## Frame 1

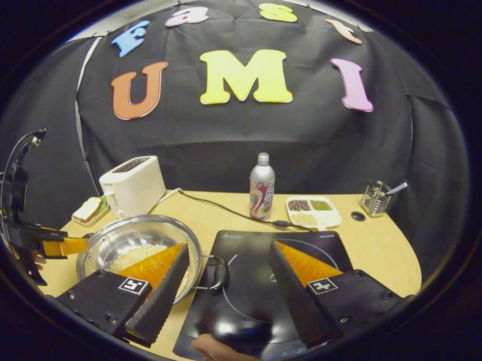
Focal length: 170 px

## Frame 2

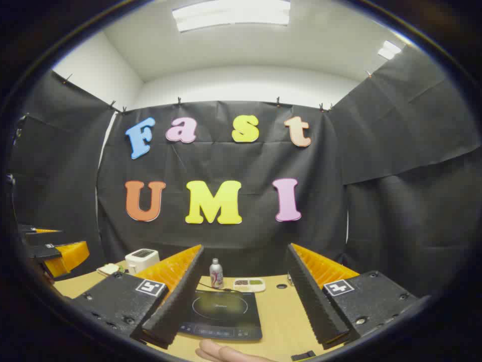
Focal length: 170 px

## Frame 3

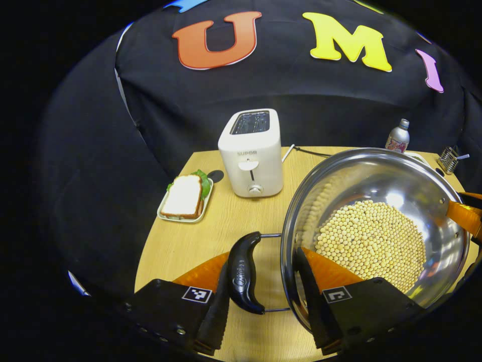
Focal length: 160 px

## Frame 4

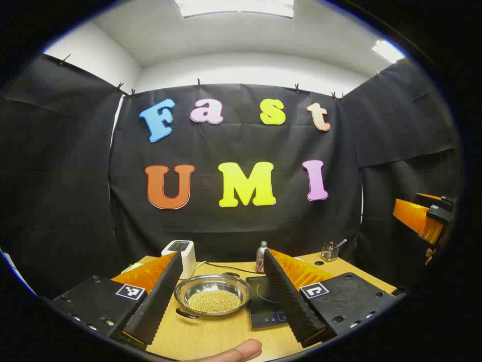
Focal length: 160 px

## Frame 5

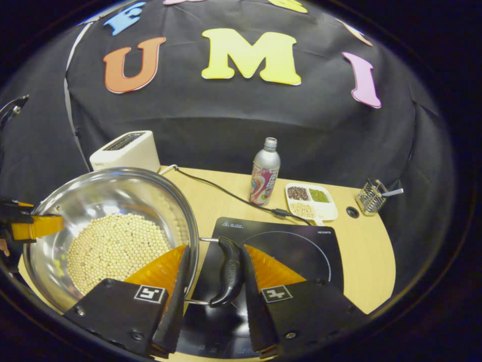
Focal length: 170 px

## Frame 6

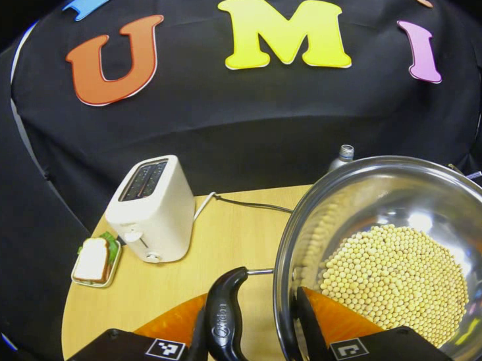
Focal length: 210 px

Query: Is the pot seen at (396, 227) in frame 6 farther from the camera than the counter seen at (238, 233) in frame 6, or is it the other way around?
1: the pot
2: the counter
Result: 2: the counter
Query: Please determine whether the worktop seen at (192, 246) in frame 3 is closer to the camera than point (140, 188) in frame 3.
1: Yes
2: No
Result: 1: Yes
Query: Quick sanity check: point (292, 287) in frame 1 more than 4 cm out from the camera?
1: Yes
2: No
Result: 1: Yes
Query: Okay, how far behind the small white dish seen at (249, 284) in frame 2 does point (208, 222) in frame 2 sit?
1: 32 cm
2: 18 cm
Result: 1: 32 cm
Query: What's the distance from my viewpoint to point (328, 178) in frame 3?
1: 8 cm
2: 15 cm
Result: 2: 15 cm
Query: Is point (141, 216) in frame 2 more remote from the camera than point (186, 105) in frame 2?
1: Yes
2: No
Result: 2: No
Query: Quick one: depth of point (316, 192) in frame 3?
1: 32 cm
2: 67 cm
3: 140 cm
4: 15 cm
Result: 4: 15 cm
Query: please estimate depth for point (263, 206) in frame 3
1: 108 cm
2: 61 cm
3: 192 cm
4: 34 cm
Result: 4: 34 cm
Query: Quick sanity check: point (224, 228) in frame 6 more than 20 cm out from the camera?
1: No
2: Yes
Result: 2: Yes
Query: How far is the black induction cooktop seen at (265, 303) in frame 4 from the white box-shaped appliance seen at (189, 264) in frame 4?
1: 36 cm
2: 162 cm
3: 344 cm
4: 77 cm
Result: 1: 36 cm
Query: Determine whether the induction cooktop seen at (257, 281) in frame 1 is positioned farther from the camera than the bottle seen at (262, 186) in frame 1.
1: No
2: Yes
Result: 1: No
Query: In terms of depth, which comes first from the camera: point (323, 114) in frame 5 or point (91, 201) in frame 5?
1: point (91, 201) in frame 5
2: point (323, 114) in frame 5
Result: 1: point (91, 201) in frame 5
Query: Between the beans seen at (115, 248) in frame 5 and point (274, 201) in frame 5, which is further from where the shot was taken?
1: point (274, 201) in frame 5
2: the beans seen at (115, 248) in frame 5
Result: 1: point (274, 201) in frame 5
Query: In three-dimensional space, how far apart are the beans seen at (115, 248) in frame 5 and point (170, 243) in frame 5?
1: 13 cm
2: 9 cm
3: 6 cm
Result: 2: 9 cm
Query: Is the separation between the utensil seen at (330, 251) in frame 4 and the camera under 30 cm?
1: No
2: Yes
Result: 1: No
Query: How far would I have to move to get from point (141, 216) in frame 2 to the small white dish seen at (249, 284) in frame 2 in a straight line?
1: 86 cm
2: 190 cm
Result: 1: 86 cm
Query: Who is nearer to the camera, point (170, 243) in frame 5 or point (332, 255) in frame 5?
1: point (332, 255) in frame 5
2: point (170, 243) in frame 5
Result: 2: point (170, 243) in frame 5
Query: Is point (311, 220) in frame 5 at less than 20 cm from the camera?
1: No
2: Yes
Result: 1: No
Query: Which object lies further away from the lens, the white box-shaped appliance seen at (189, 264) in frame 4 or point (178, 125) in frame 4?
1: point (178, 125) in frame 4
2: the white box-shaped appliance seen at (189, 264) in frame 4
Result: 1: point (178, 125) in frame 4
